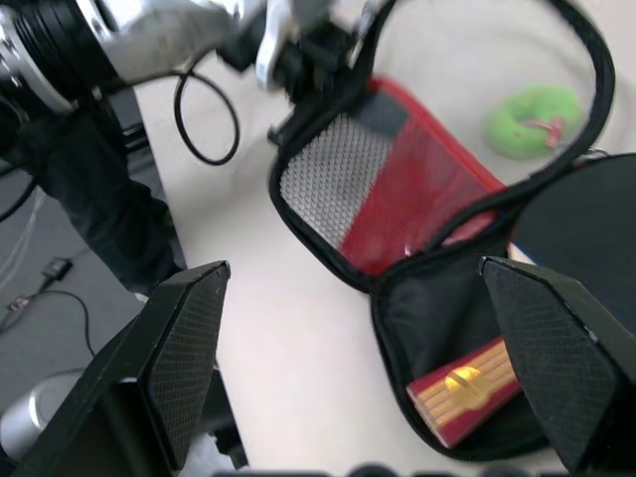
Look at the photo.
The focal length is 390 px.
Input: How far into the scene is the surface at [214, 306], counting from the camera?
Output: Around 9.5 cm
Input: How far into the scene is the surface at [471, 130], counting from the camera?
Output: Around 31.9 cm
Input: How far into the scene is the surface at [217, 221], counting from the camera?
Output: Around 31.7 cm
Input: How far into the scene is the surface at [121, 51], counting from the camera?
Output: Around 24.2 cm
